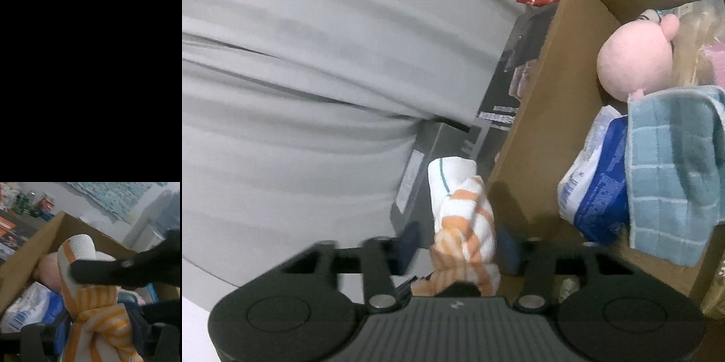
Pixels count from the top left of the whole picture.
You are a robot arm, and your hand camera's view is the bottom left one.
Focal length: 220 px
Question: Estimate how far the orange-and-white striped towel at <97, 321> lies from the cardboard box at <0, 275> in the physical scene. [feet]
Answer: About 0.5 ft

Question: Give me the depth of the orange-and-white striped towel at <97, 321>. [feet]
Answer: About 0.4 ft

Question: Figure out whether the surface at <33, 222> or the cardboard box at <0, 275> is nearer the camera.
Answer: The cardboard box at <0, 275>

Question: What is the depth value of the surface at <83, 198>, in feet?
Answer: About 5.9 ft

